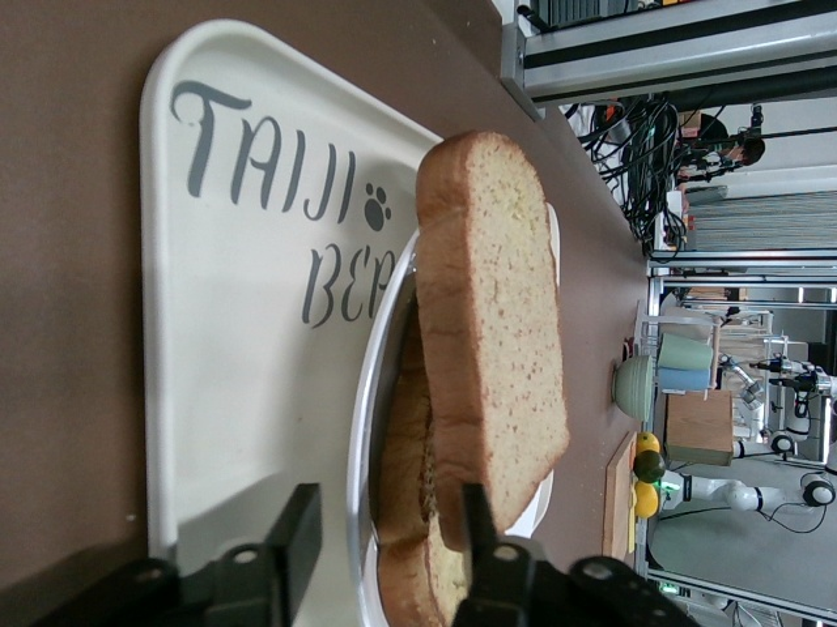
Where in the image do you see the tray, and how far from the camera (in inches)?

237,367, 6.1 inches

